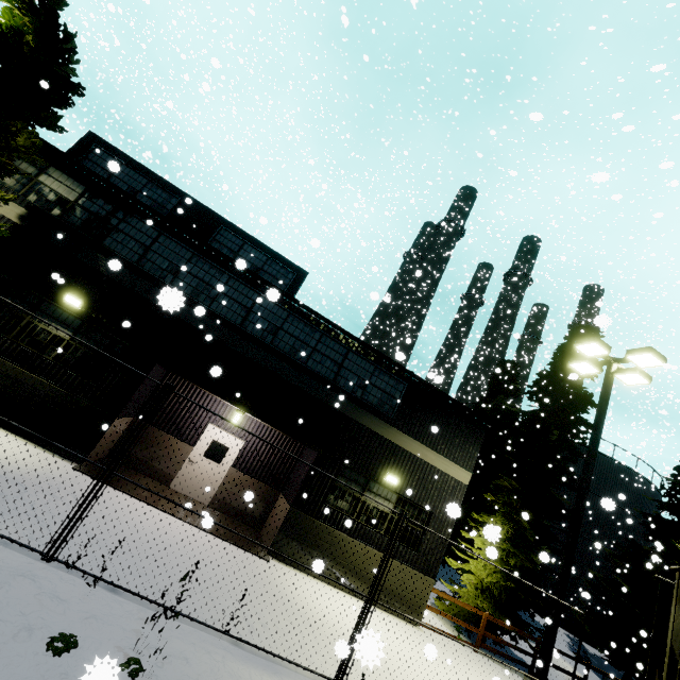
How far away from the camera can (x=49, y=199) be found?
10875 mm

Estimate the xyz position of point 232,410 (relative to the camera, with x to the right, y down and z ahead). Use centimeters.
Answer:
(-414, 271, 1304)

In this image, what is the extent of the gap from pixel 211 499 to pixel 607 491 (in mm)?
27719

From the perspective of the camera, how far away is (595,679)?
16500mm

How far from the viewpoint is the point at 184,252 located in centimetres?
1184

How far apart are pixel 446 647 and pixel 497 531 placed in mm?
13175

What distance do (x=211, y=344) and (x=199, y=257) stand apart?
3182 mm

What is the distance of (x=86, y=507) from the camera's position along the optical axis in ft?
18.1

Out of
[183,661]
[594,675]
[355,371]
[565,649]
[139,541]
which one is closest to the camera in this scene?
[183,661]

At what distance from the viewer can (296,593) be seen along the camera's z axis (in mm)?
9070

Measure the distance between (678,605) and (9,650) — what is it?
948cm

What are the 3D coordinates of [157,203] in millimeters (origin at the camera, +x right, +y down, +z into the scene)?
(-7960, -5964, 14852)

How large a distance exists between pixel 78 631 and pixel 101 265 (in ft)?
32.4

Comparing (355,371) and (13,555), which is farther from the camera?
(355,371)

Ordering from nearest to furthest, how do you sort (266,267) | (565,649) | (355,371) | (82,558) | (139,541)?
1. (82,558)
2. (139,541)
3. (355,371)
4. (266,267)
5. (565,649)

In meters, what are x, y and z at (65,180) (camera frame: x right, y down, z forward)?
(-8.99, -5.23, 11.12)

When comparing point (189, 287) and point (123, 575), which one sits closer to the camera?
point (123, 575)

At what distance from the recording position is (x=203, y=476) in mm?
12352

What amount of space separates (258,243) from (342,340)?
6.59m

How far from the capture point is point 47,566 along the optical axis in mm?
5145

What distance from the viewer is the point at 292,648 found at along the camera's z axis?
6.48m

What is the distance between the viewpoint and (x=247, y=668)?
5285 mm

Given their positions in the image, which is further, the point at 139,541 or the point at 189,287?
the point at 189,287
